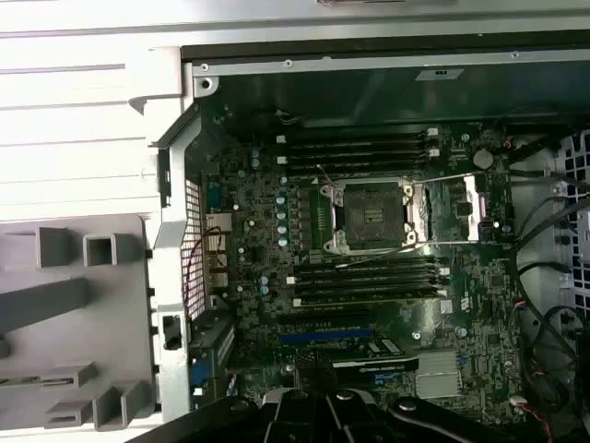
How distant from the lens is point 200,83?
0.217m

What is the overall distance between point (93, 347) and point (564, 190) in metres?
0.512

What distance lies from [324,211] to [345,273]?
64 mm

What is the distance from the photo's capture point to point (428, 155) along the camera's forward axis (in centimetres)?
35.4

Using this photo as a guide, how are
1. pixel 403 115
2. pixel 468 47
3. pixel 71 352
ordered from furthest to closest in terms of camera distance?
pixel 71 352
pixel 403 115
pixel 468 47

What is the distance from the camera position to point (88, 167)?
382 mm

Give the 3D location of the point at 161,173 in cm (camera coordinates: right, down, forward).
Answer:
(-8.2, -3.2, 22.8)

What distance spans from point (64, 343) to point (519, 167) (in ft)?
1.665

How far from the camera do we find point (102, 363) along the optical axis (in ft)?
1.213

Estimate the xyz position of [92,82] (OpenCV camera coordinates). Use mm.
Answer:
(-213, -152, 385)

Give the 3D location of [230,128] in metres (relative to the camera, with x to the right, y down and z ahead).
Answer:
(-0.058, -0.091, 0.343)

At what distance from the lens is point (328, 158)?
0.364 m

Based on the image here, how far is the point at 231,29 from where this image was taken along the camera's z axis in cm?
39.0

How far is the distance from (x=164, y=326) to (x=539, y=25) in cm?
48.2

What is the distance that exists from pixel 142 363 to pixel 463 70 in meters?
0.385

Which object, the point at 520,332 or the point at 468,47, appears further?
the point at 520,332

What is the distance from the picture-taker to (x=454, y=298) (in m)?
0.365

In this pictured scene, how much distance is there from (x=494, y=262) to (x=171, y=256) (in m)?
0.316

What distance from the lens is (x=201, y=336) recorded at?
0.897 ft

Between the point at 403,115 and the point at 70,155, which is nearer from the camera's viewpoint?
the point at 403,115

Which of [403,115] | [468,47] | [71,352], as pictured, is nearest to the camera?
[468,47]

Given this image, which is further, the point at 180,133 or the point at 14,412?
the point at 14,412

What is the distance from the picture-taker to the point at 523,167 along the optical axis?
0.386 meters
